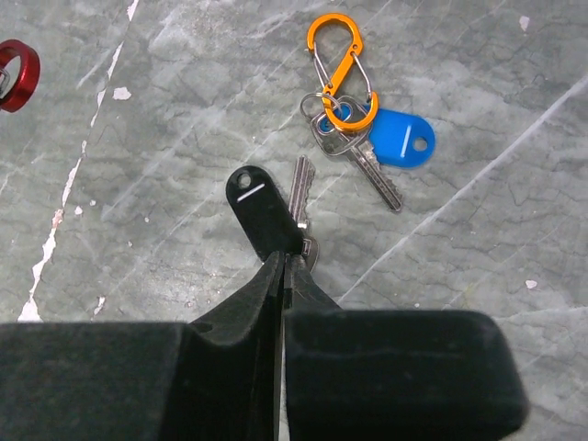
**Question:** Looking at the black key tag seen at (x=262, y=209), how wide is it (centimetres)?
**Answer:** roughly 2.2 centimetres

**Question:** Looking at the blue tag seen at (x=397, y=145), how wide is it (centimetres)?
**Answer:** roughly 2.8 centimetres

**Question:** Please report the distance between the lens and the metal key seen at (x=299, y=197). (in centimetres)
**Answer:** The metal key seen at (x=299, y=197) sits about 16.1 centimetres away.

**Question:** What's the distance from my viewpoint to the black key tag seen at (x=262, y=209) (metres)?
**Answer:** Depth: 0.160 metres.

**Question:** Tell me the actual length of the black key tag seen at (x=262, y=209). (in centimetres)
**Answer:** I'd say 4.3 centimetres.

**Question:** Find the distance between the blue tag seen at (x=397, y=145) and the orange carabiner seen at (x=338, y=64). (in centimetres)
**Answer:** About 4.3 centimetres.

